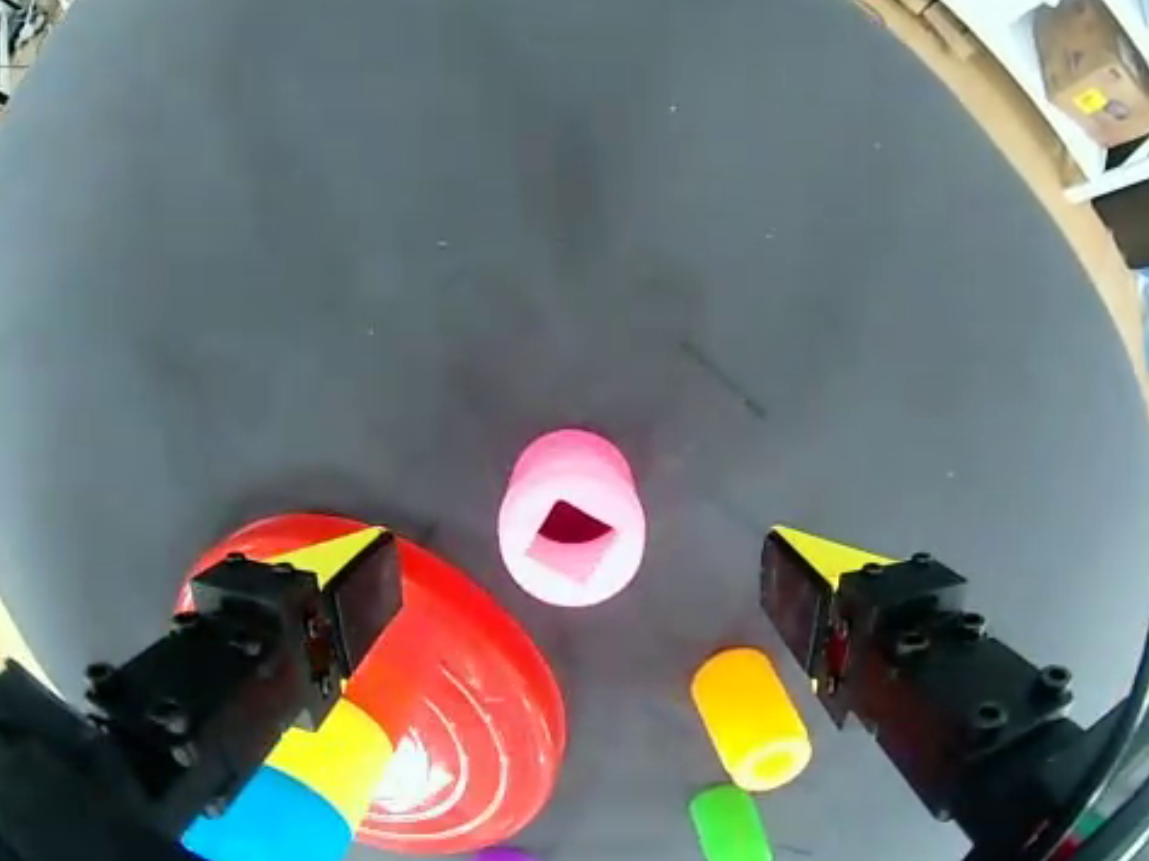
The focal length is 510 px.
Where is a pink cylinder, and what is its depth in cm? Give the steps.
Position in the image: (573, 520)
Opposite edges: (500, 517), (643, 517)
Apparent span = 643 - 500 = 143 px
Real span: about 3.2 cm
Distance from the camera = focal length * real span / apparent span = 510 * 3.2 / 143 = 11.4 cm
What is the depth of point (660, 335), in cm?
16.3
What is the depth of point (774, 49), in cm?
16.4
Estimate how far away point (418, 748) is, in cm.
13.6
